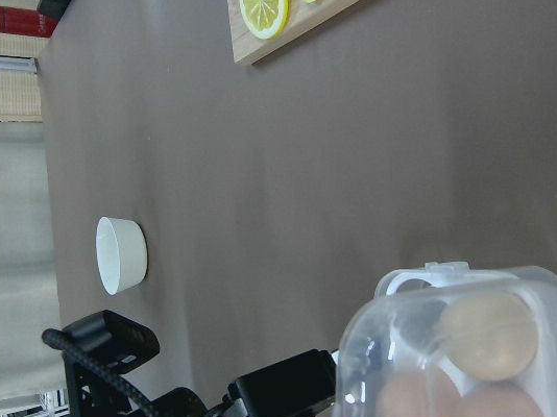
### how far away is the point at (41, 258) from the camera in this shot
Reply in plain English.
The point at (41, 258) is at a depth of 73.0 in.

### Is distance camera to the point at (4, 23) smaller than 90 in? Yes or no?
Yes

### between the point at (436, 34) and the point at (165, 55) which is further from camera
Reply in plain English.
From the camera's viewpoint, the farther of the point at (436, 34) and the point at (165, 55) is the point at (165, 55).

